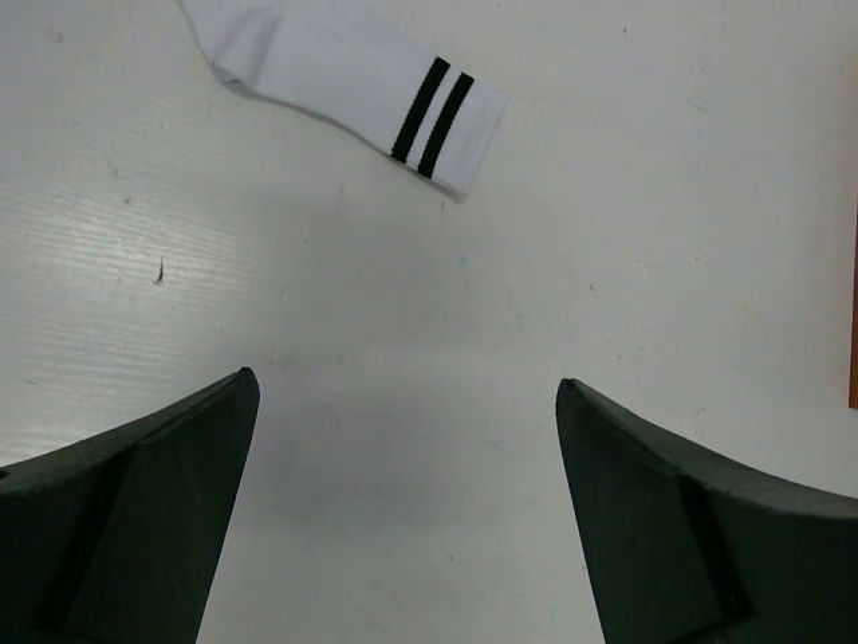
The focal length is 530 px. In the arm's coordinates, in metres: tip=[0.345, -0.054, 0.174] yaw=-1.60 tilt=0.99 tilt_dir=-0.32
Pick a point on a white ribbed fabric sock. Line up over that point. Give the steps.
White ribbed fabric sock: at (326, 57)
Spot straight below the gripper: (303, 367)
Error right in the image: about 0.005 m
Error up in the image: about 0.174 m
Image right, in the arm's axes = (cos(yaw), sin(yaw)) = (cos(-1.60), sin(-1.60)) = (-0.029, -1.000)
Image up, in the arm's axes = (-sin(yaw), cos(yaw)) = (1.000, -0.029)
Move = error right * image right + error up * image up = 0.005 * (-0.029, -1.000) + 0.174 * (1.000, -0.029) = (0.174, -0.010) m
Goal = tip + move = (0.345, -0.054) + (0.174, -0.010) = (0.519, -0.064) m
Length of the move = sqrt(0.174^2 + (-0.010)^2) = 0.174 m
Lined up before moving (within 0.02 m)? 0.174 >= 0.02, so no
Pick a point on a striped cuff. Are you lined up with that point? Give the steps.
Striped cuff: at (453, 114)
Spot straight below the gripper: (303, 367)
Error right in the image: about 0.084 m
Error up in the image: about 0.155 m
Image right, in the arm's axes = (cos(yaw), sin(yaw)) = (cos(-1.60), sin(-1.60)) = (-0.029, -1.000)
Image up, in the arm's axes = (-sin(yaw), cos(yaw)) = (1.000, -0.029)
Move = error right * image right + error up * image up = 0.084 * (-0.029, -1.000) + 0.155 * (1.000, -0.029) = (0.153, -0.088) m
Goal = tip + move = (0.345, -0.054) + (0.153, -0.088) = (0.498, -0.142) m
Length of the move = sqrt(0.153^2 + (-0.088)^2) = 0.177 m
Lined up (within 0.02 m)? 0.177 >= 0.02, so no
